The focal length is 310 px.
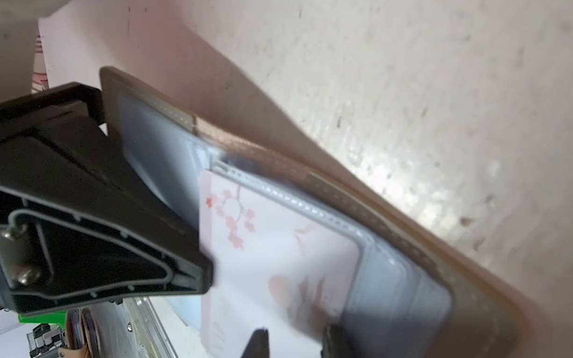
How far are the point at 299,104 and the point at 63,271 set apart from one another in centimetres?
11.3

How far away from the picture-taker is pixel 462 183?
0.206 feet

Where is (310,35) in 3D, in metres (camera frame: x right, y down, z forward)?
(0.006, -0.035, 0.079)

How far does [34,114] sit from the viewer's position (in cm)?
12.8

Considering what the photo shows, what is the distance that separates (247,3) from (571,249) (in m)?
0.097

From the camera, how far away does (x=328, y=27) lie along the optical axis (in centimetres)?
7.5

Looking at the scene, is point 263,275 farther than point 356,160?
Yes

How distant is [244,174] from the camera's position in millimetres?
96

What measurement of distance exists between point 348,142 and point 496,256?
0.131ft

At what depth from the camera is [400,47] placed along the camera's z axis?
63mm

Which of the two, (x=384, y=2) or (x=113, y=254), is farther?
(x=113, y=254)

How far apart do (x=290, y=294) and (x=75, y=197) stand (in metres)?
0.077

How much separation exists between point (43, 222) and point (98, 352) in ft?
2.075

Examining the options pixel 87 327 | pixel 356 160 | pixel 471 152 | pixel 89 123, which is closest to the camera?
pixel 471 152

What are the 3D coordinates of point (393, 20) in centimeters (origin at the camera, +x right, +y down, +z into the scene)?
(2.2, -3.1, 6.3)

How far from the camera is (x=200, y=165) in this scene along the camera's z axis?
107 millimetres

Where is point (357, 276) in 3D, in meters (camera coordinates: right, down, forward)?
(0.019, 0.024, 0.083)

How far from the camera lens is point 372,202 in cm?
8.1

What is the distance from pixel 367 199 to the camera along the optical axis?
0.267ft

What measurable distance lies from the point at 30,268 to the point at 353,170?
126 millimetres

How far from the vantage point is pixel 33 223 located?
4.56 inches

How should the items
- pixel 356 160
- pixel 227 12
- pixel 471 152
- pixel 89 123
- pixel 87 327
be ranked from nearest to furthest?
pixel 471 152 < pixel 356 160 < pixel 227 12 < pixel 89 123 < pixel 87 327

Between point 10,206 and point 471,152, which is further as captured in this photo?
point 10,206
